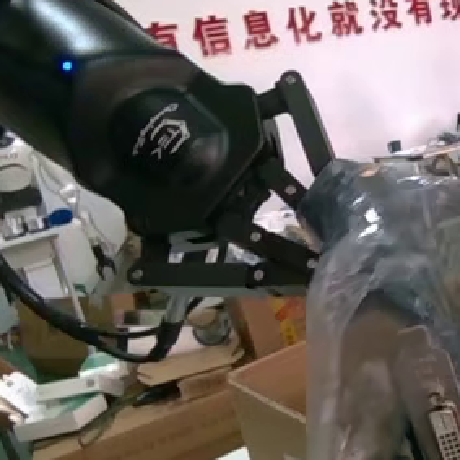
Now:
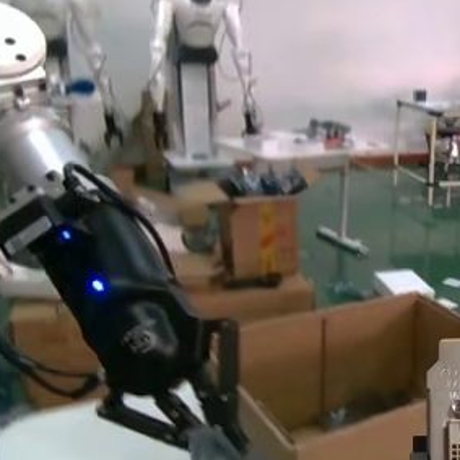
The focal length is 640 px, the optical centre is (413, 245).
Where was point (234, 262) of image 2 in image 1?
[253, 342]
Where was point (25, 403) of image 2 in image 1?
out of view
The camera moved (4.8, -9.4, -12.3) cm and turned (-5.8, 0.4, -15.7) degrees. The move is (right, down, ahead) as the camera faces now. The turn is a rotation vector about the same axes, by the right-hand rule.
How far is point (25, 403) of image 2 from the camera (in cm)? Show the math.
In image 1: out of view, so can't triangulate
Depth ≈ 208.3 cm
